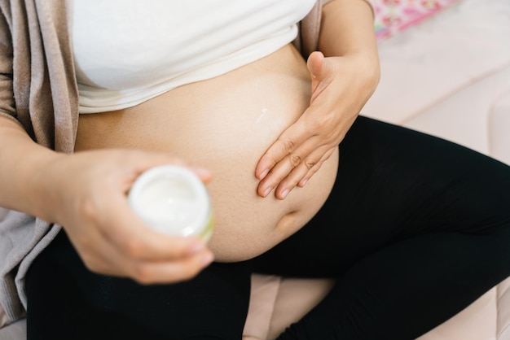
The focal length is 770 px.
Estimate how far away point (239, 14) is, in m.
0.743
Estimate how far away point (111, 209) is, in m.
0.501
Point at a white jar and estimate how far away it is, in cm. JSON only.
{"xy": [173, 202], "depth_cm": 52.4}
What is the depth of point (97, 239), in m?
0.531
